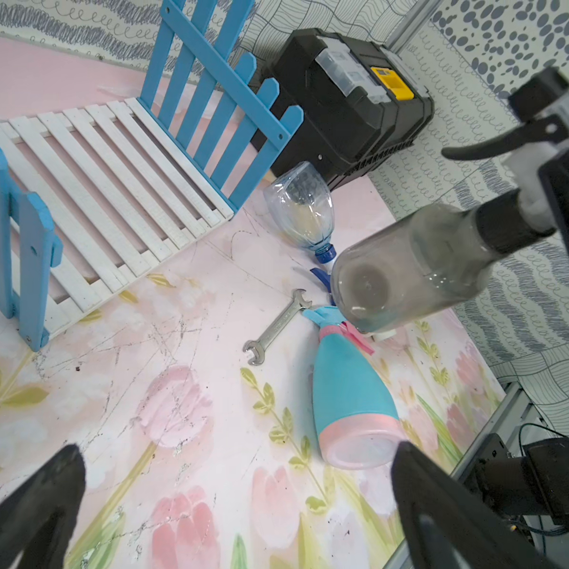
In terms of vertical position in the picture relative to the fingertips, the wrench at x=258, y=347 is further up.
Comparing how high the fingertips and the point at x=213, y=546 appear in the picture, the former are higher.
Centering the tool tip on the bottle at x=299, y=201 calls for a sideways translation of 8.8cm right.
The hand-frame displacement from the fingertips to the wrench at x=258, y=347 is 2.4cm right, 15.1cm down and 24.3cm forward.
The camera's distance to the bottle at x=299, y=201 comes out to 46.0cm.
